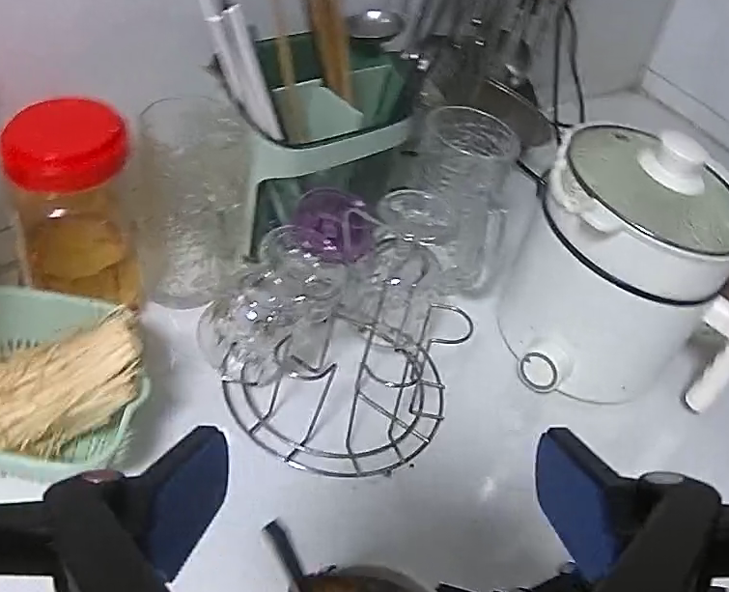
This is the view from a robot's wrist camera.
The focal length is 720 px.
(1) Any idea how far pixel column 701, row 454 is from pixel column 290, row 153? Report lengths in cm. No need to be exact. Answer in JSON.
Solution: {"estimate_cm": 43}
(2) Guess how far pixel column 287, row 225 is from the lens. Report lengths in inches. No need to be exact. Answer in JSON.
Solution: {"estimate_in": 19}
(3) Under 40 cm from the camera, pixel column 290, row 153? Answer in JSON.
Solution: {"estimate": false}
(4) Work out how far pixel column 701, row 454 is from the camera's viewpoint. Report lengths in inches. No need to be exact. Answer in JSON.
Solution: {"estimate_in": 23}
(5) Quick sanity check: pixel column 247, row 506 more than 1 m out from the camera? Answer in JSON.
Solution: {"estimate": false}
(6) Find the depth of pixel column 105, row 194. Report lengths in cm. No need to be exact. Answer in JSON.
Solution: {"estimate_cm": 46}
